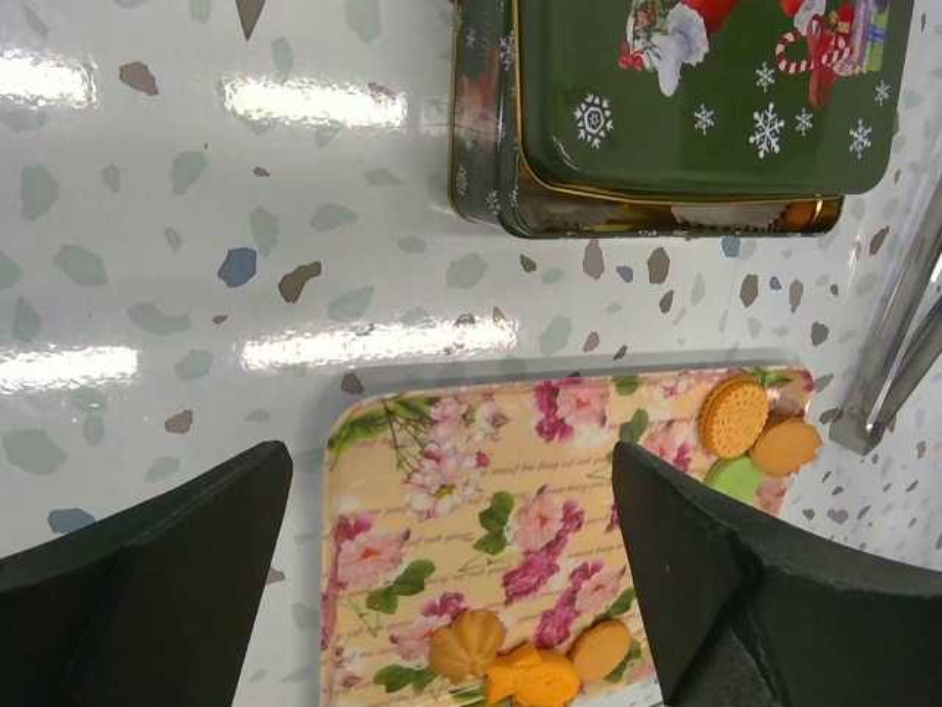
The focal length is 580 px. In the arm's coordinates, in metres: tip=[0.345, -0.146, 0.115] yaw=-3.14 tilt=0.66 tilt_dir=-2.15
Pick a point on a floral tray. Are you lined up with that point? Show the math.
Floral tray: at (468, 494)
Going straight down, the gripper lands at: (359, 347)
Error right in the image ≈ 0.048 m
Error up in the image ≈ -0.079 m
Image right, in the arm's axes = (cos(yaw), sin(yaw)) = (cos(-3.14), sin(-3.14)) = (-1.000, -0.002)
Image up, in the arm's axes = (-sin(yaw), cos(yaw)) = (0.002, -1.000)
Move = error right × image right + error up × image up = 0.048 × (-1.000, -0.002) + (-0.079) × (0.002, -1.000) = (-0.048, 0.079) m
Goal = tip + move = (0.345, -0.146) + (-0.048, 0.079) = (0.297, -0.067) m
Distance to move = √((-0.048)² + 0.079²) = 0.092 m
Lined up (within 0.02 m)? 0.092 ≥ 0.02, so no
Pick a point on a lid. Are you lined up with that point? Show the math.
Lid: at (652, 96)
Going straight down, the gripper lands at: (359, 347)
Error right in the image ≈ 0.081 m
Error up in the image ≈ 0.094 m
Image right, in the arm's axes = (cos(yaw), sin(yaw)) = (cos(-3.14), sin(-3.14)) = (-1.000, -0.002)
Image up, in the arm's axes = (-sin(yaw), cos(yaw)) = (0.002, -1.000)
Move = error right × image right + error up × image up = 0.081 × (-1.000, -0.002) + 0.094 × (0.002, -1.000) = (-0.081, -0.094) m
Goal = tip + move = (0.345, -0.146) + (-0.081, -0.094) = (0.264, -0.240) m
Distance to move = √((-0.081)² + (-0.094)²) = 0.124 m
Lined up (within 0.02 m)? 0.124 ≥ 0.02, so no
